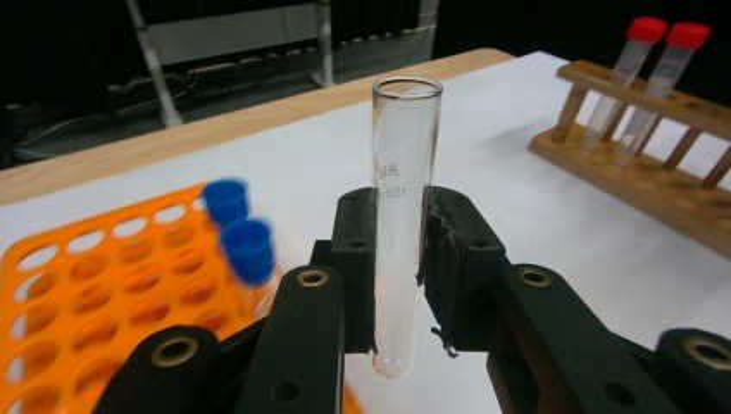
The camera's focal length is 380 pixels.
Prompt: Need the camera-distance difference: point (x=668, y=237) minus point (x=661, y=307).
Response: 0.049 metres

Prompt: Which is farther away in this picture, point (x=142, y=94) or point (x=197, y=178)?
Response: point (x=142, y=94)

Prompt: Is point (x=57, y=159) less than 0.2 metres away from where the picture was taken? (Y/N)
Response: N

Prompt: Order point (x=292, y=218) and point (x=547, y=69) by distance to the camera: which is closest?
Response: point (x=292, y=218)

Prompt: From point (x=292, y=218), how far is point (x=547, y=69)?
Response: 0.453 metres

